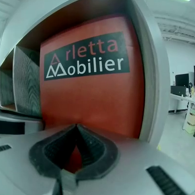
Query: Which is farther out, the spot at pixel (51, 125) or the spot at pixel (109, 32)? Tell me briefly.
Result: The farther one is the spot at pixel (51, 125).
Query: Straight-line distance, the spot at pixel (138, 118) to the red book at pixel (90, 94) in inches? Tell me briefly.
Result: The distance is about 3.3 in.
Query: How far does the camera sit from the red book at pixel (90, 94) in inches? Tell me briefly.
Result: That's 4.4 in.
